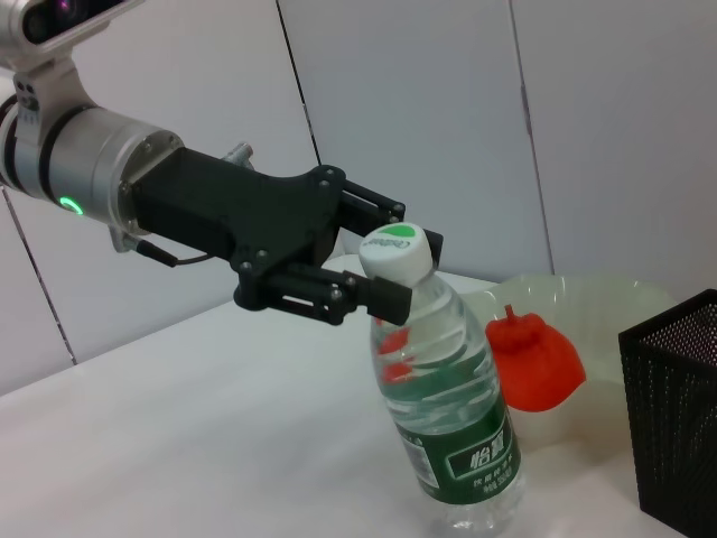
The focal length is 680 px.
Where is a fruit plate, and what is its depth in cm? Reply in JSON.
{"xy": [605, 296], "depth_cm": 56.6}
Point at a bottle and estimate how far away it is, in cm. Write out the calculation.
Location: (443, 420)
Edges: (383, 396), (495, 361)
Size in pixels = √((495 - 383)² + (396 - 361)²) = 117 px
Physical size ≈ 6.4 cm
Depth = focal length × physical size / size in pixels = 680 × 6.4 / 117 = 37.2 cm
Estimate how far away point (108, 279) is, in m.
0.859
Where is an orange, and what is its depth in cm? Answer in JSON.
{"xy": [537, 361], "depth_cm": 47.5}
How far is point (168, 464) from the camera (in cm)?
56.2
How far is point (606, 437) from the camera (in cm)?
45.8
